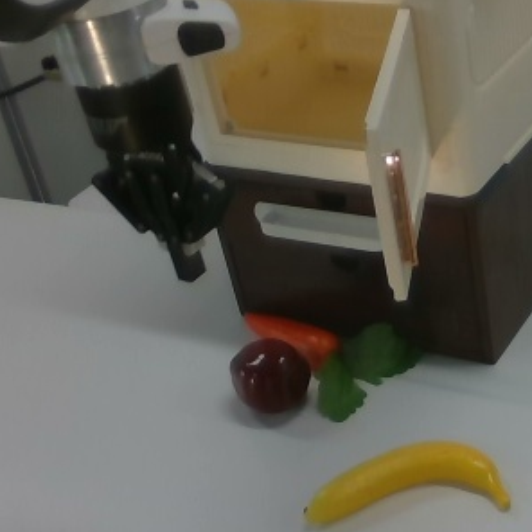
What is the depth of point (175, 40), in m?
0.767
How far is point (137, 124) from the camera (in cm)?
78.6
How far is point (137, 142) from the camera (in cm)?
79.2
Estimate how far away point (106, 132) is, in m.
0.792
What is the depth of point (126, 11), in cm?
74.2
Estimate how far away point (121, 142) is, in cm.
79.3
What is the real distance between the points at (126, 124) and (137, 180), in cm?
6.3
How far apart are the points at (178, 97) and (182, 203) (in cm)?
9.0
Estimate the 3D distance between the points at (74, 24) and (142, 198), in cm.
15.2
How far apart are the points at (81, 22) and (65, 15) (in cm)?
3.9
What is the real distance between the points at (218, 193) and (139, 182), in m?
0.068
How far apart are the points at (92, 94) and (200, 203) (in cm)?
11.0
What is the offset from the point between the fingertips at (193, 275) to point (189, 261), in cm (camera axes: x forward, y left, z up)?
-1.9, -0.1, 1.1
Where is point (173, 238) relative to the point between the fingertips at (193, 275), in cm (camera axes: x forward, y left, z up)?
-3.5, 0.8, 2.9
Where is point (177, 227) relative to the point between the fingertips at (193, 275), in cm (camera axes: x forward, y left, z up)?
-4.4, 0.3, 3.7
